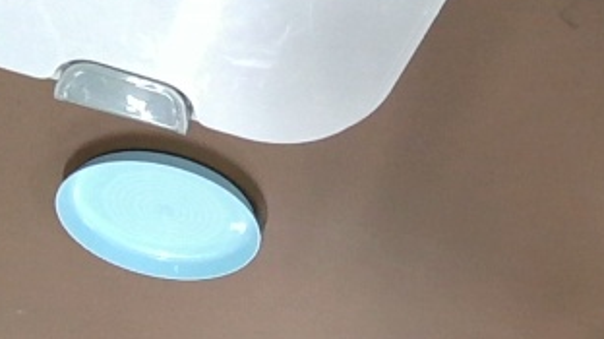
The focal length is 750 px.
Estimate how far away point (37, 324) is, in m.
0.916
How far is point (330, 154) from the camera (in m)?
0.637
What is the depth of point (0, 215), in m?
0.728
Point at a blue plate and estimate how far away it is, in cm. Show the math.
Location: (159, 215)
Opposite edges: (57, 194), (260, 235)
Apparent size = √((260 - 57)² + (235 - 194)²) = 207 px
Physical size ≈ 18.6 cm
Distance from the camera = focal length · physical size / apparent size = 750 · 18.6 / 207 = 67.4 cm
